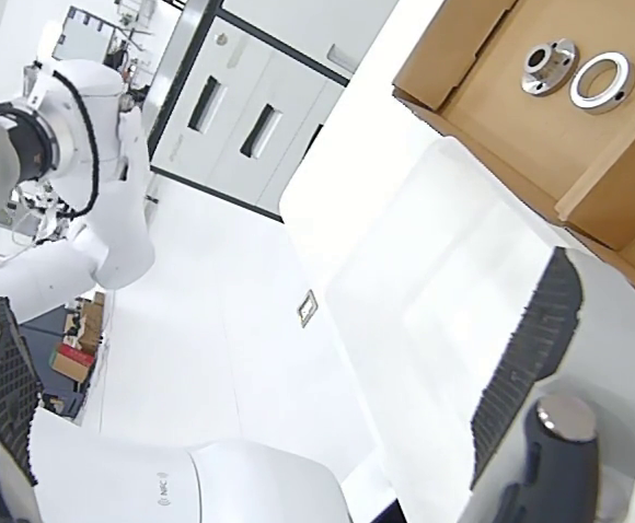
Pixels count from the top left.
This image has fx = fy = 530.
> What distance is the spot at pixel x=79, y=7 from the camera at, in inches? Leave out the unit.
214.5
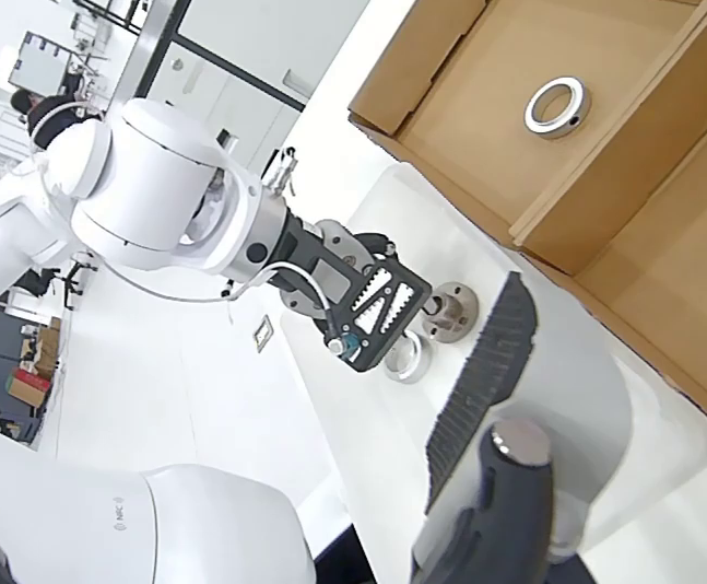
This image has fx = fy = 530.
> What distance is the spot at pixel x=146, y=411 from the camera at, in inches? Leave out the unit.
115.1
